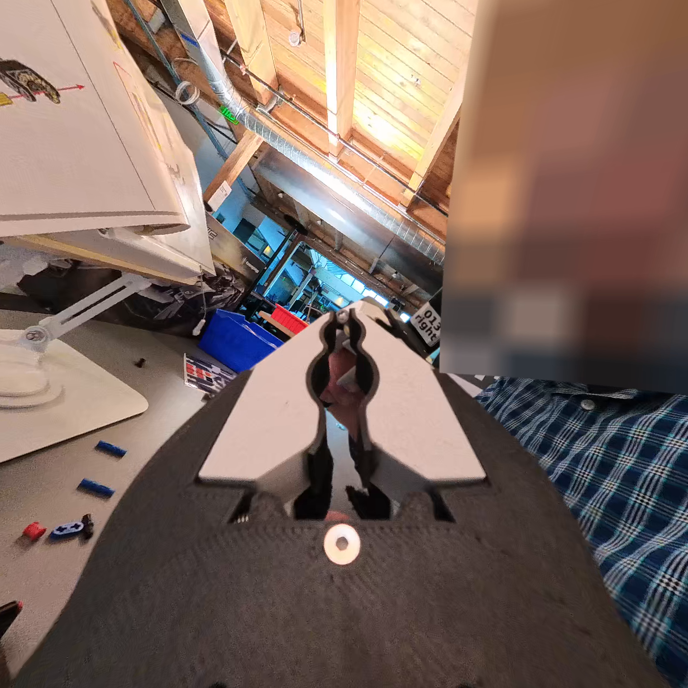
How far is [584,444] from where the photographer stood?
9.49 inches

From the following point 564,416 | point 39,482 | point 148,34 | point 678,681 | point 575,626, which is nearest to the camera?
point 575,626

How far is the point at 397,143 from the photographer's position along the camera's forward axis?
3.795m

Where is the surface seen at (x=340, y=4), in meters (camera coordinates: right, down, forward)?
(-0.025, -2.760, 2.349)

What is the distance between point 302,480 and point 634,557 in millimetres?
234

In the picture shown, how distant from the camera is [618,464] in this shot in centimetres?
21.1

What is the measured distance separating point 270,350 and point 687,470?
633 mm

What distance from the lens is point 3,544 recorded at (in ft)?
0.534

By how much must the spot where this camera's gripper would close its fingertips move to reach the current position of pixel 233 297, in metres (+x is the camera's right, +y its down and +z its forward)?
(-0.288, -0.105, 0.602)

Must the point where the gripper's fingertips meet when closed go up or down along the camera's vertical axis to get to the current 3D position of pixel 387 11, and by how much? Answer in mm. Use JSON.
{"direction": "up", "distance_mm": 2852}

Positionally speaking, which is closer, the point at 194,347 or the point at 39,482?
the point at 39,482

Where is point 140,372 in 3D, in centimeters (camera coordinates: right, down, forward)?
(-29.9, 4.1, 42.4)

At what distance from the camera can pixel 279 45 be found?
352.5 centimetres

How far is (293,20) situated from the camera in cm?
310.8

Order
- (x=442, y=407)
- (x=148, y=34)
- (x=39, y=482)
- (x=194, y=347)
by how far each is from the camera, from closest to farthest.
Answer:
(x=442, y=407)
(x=39, y=482)
(x=194, y=347)
(x=148, y=34)

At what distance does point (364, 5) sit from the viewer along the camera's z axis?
255.9 cm

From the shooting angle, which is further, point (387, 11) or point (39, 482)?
point (387, 11)

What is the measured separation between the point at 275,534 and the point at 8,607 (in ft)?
0.570

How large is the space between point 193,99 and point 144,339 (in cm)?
575.9

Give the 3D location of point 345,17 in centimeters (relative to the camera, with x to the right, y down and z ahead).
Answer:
(1.1, -282.5, 249.4)

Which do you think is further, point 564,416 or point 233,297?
point 233,297

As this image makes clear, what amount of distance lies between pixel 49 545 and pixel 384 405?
23.7 centimetres

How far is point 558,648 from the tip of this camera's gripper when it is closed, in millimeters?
129

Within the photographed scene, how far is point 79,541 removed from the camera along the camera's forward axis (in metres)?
0.186

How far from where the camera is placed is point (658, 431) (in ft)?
0.669

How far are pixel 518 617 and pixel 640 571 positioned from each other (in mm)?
217

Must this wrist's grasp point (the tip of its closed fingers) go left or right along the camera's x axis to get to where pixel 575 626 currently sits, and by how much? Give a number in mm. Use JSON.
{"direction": "right", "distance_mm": 32}
